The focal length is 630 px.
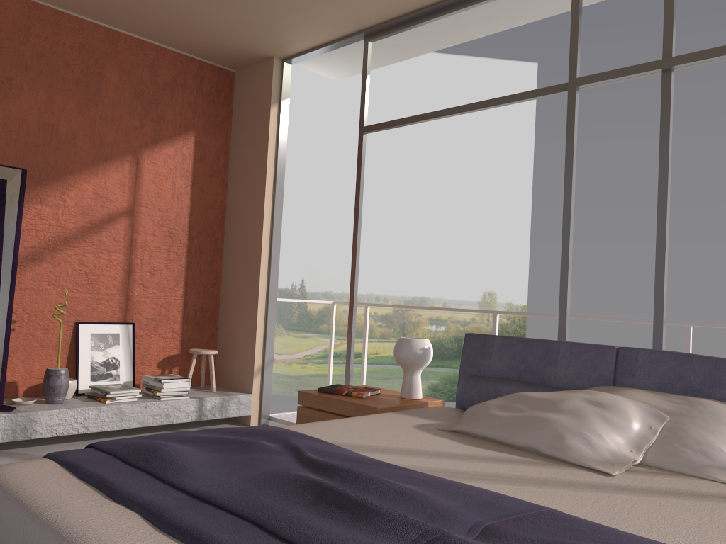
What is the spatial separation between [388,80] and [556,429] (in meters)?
21.9

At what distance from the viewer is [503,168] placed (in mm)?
23177

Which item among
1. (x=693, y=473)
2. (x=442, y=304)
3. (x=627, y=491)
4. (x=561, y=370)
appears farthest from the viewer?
(x=442, y=304)

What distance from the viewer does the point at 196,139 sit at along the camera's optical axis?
18.1 ft

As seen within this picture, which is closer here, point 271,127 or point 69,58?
point 69,58

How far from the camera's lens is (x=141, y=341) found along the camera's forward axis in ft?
17.0

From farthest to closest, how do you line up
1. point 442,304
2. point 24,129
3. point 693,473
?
point 442,304
point 24,129
point 693,473

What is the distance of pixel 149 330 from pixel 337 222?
684 inches

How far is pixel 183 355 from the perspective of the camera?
5.45 m

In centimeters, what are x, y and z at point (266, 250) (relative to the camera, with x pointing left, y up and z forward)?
(82, 18, 536)

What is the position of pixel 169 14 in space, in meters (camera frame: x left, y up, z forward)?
(1.45, 1.93, 4.70)

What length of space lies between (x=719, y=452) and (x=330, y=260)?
2035 centimetres

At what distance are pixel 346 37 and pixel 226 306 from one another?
2.51 m

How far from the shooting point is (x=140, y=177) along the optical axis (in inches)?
203

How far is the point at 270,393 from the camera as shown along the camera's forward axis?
17.6ft

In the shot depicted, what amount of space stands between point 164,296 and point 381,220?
17.6 meters

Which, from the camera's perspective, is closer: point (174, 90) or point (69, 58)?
point (69, 58)

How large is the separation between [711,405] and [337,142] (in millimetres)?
20966

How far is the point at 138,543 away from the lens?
4.30 feet

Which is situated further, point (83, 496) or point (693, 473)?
point (693, 473)

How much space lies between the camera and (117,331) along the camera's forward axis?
5002 millimetres

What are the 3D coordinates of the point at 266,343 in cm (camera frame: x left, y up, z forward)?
(82, -60, 533)

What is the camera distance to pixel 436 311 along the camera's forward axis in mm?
22693
